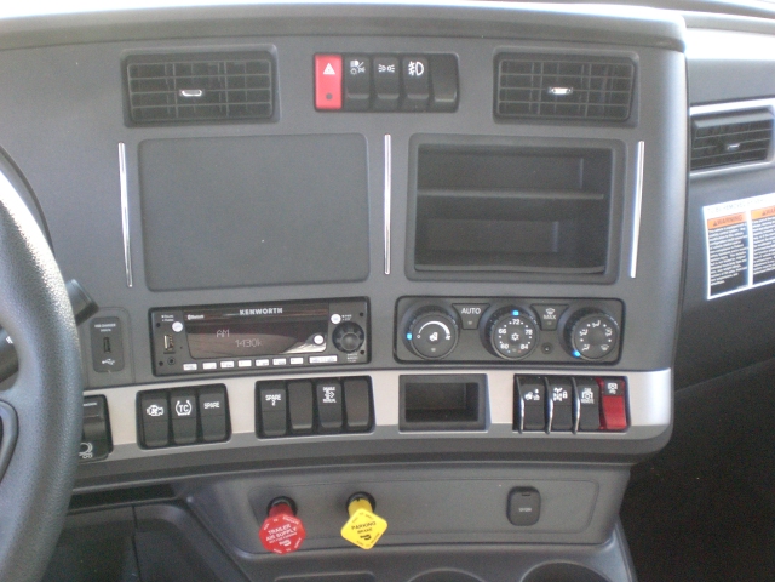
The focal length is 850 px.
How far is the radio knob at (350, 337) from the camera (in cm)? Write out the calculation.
Endpoints: (332, 337), (365, 337)
Physical span ≈ 2.7 cm
Span in the image = 365 − 332 = 33 px
Distance = focal length × physical span ÷ span in the image = 850 × 2.7 ÷ 33 = 69.5 cm
